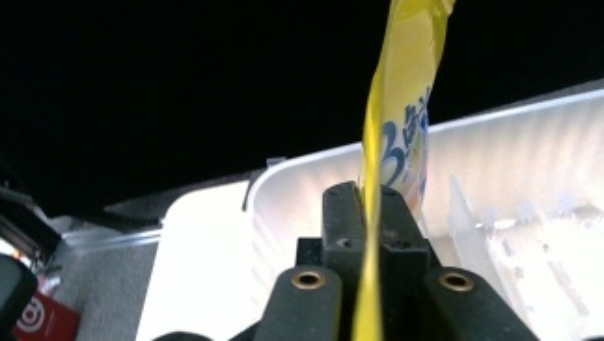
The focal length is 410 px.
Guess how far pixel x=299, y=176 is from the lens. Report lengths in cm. 24.0 cm.
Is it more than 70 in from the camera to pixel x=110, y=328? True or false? false
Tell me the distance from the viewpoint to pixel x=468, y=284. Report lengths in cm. 6.7 cm or so.
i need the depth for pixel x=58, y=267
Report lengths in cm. The camera is 127.6 cm from pixel x=58, y=267.
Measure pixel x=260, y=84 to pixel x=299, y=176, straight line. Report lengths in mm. About 640 mm, straight-line.
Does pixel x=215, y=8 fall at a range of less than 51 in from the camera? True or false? true
